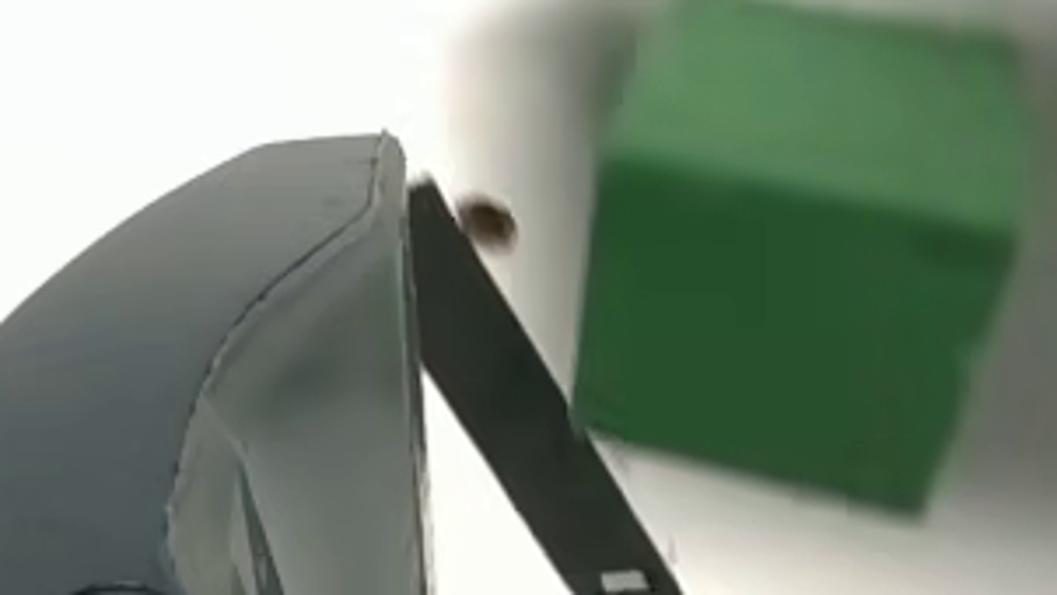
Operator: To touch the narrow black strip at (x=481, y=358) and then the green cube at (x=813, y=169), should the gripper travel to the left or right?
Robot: Right.
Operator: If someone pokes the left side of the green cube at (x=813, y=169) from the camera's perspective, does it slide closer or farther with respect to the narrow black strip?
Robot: Farther.
